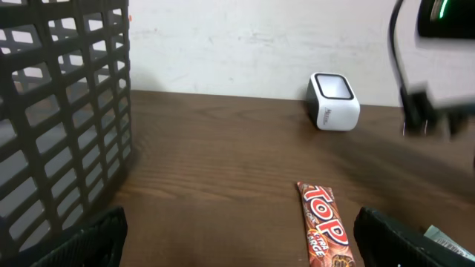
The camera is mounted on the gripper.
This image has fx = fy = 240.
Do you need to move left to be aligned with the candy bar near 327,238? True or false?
false

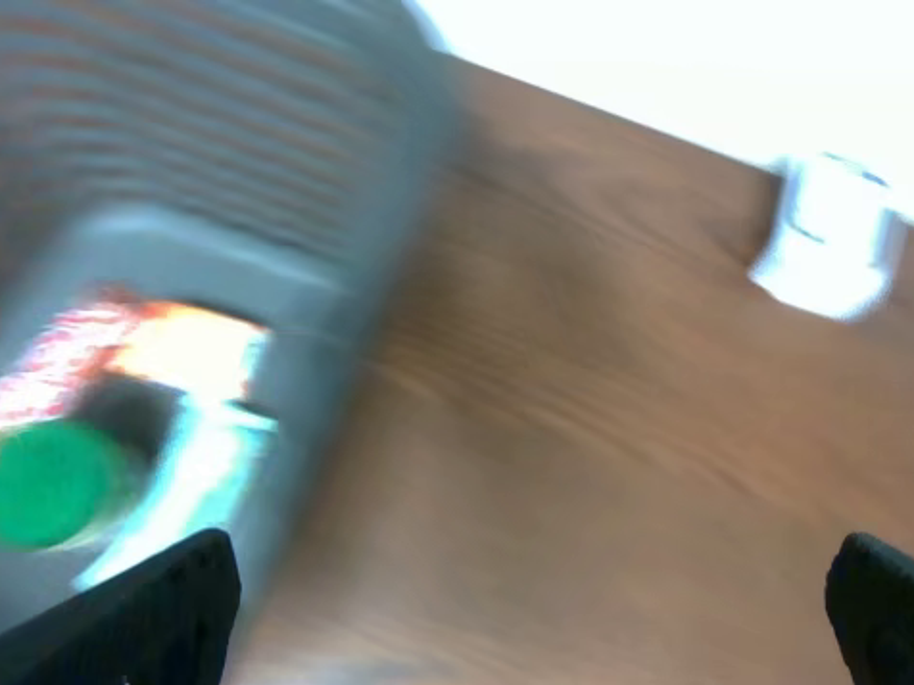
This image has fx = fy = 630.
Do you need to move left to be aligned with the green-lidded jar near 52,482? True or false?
true

